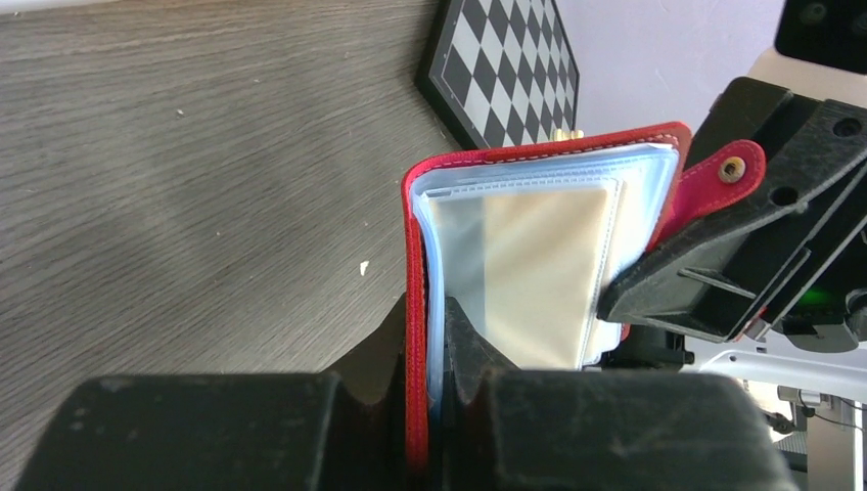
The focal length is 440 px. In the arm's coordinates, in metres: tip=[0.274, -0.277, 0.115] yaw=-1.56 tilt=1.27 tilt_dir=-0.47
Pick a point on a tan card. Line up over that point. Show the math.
Tan card: at (542, 276)
Going straight down, the gripper lands at: (424, 301)
Gap right in the picture ≈ 0.007 m
Gap up in the picture ≈ 0.007 m
Picture right, in the arm's axes = (cos(yaw), sin(yaw)) = (cos(-1.56), sin(-1.56)) = (0.011, -1.000)
Picture up, in the arm's axes = (-sin(yaw), cos(yaw)) = (1.000, 0.011)
Move = gap right * picture right + gap up * picture up = 0.007 * (0.011, -1.000) + 0.007 * (1.000, 0.011) = (0.007, -0.007) m
Target = tip + move = (0.274, -0.277) + (0.007, -0.007) = (0.281, -0.284) m
Length of the move = sqrt(0.007^2 + (-0.007)^2) = 0.010 m
Lined up before moving (within 0.02 m)? 0.010 < 0.02, so yes
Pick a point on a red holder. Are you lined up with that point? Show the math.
Red holder: at (532, 194)
Going straight down, the gripper lands at: (424, 301)
Gap right in the picture ≈ -0.016 m (as if seen from straight overhead; perspective puts the point's pixel right of the landing spot)
Gap up in the picture ≈ 0.027 m
Picture right, in the arm's axes = (cos(yaw), sin(yaw)) = (cos(-1.56), sin(-1.56)) = (0.011, -1.000)
Picture up, in the arm's axes = (-sin(yaw), cos(yaw)) = (1.000, 0.011)
Move = gap right * picture right + gap up * picture up = -0.016 * (0.011, -1.000) + 0.027 * (1.000, 0.011) = (0.027, 0.016) m
Target = tip + move = (0.274, -0.277) + (0.027, 0.016) = (0.301, -0.261) m
Length of the move = sqrt(0.027^2 + 0.016^2) = 0.031 m
Lined up (within 0.02 m)? 0.031 >= 0.02, so no
